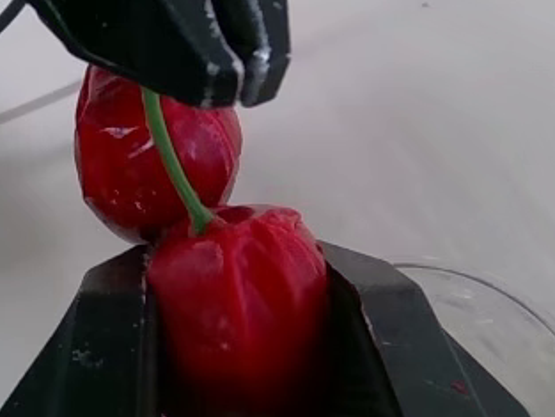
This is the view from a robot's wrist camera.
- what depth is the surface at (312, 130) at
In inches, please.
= 11.5
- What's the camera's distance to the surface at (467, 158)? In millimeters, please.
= 285
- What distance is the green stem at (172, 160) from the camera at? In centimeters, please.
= 8.1
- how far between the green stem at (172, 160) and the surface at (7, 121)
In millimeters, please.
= 242
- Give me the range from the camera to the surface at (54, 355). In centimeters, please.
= 6.7
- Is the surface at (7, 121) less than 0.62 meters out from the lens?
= yes
